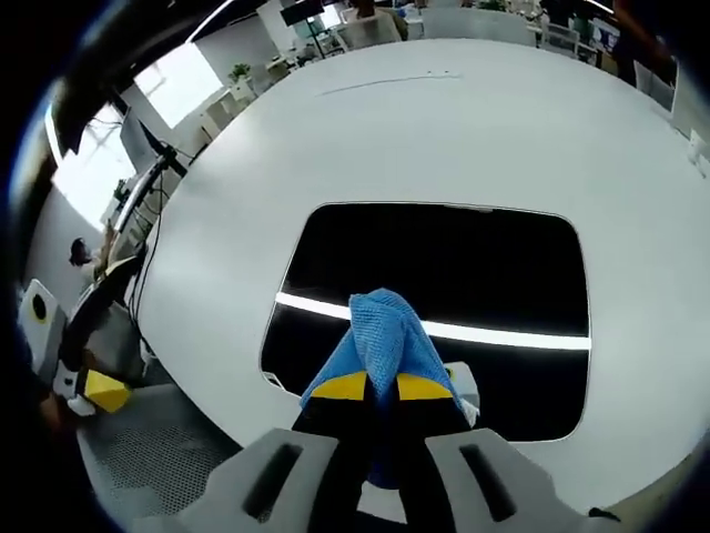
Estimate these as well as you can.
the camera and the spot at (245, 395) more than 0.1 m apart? Yes.
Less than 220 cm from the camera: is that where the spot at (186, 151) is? No.
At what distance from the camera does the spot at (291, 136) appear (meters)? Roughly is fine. 0.33
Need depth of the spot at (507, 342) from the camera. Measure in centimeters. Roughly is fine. 11
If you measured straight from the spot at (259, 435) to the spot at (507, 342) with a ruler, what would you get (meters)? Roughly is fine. 0.19
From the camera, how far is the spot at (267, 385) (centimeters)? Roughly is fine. 15
